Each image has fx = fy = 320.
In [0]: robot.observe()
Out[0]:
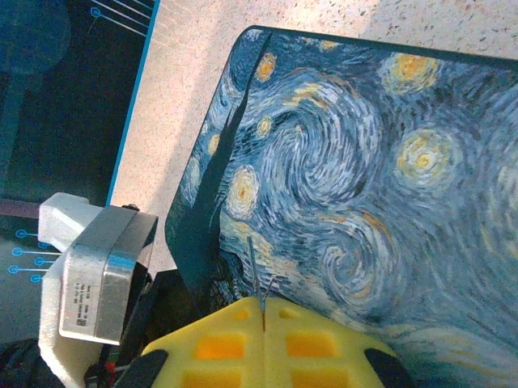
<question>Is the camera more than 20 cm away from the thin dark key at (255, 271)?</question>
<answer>nope</answer>
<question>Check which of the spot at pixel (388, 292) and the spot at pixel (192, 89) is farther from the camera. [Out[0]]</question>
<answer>the spot at pixel (192, 89)</answer>
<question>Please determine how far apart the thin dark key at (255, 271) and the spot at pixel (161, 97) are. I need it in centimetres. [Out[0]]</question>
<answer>around 43.0 cm</answer>
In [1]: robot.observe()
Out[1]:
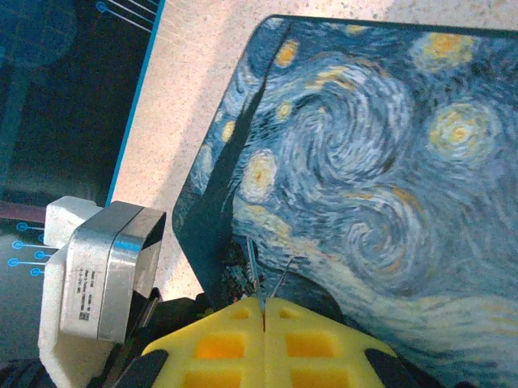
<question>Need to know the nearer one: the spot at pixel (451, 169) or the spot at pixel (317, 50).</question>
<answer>the spot at pixel (451, 169)</answer>
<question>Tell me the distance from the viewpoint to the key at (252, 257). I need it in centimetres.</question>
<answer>around 12.8 cm</answer>
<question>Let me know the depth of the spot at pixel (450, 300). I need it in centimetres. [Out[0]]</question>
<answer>around 6.7 cm</answer>
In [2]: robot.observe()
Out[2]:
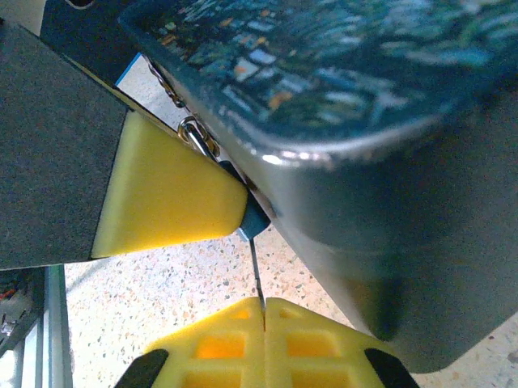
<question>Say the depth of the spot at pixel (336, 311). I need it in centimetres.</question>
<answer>around 12.7 cm</answer>
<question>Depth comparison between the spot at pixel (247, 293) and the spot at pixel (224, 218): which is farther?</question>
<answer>the spot at pixel (247, 293)</answer>
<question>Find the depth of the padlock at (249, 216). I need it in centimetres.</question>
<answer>around 9.6 cm</answer>
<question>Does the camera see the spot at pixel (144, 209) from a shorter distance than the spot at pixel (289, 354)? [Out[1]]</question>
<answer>nope</answer>
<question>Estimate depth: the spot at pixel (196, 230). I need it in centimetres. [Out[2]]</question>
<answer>around 8.6 cm</answer>
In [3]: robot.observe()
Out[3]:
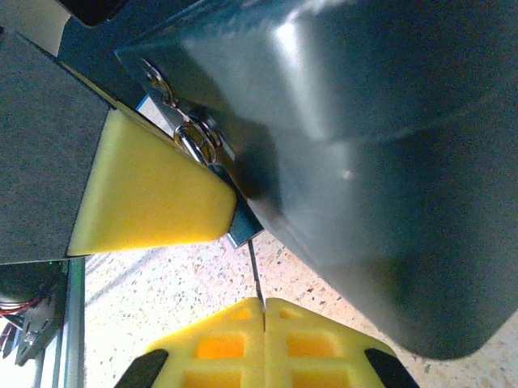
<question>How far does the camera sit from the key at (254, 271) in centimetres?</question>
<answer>around 17.3 cm</answer>
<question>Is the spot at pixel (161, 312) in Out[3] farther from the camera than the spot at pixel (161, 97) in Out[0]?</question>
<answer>nope</answer>
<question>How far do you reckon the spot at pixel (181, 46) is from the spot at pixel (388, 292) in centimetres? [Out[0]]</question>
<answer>around 47.0 cm</answer>
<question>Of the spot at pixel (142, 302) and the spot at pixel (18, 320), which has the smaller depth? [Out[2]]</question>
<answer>the spot at pixel (142, 302)</answer>
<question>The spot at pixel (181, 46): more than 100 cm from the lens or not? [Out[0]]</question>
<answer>nope</answer>
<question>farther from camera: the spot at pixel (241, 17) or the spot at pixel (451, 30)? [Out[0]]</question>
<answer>the spot at pixel (241, 17)</answer>
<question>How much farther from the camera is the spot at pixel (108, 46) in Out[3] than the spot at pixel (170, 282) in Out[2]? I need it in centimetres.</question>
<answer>38.7 cm</answer>
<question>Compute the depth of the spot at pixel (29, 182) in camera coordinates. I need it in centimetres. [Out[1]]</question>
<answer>around 59.8 cm</answer>
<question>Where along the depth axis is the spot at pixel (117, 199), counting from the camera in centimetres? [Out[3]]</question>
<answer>around 7.2 cm</answer>
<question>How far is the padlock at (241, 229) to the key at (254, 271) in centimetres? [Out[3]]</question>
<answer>around 8.6 cm</answer>
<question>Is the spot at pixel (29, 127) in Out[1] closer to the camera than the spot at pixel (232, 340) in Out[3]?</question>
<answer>nope</answer>
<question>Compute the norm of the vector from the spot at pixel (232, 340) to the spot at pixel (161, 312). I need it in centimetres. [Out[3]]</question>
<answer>around 16.2 cm</answer>
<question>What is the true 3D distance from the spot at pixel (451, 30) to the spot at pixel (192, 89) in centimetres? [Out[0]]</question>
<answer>around 30.1 cm</answer>
